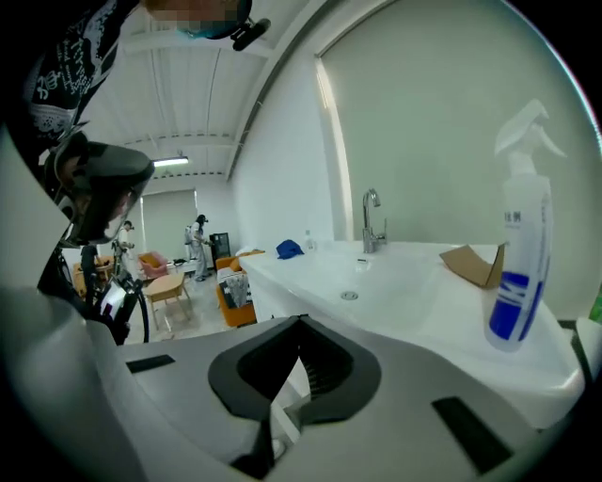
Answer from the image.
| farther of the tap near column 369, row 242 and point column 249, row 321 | point column 249, row 321 |
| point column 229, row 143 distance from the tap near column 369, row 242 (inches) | 121.6 |
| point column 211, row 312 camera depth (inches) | 59.4 |
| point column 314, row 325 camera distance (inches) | 3.6 |
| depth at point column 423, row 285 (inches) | 10.8 |
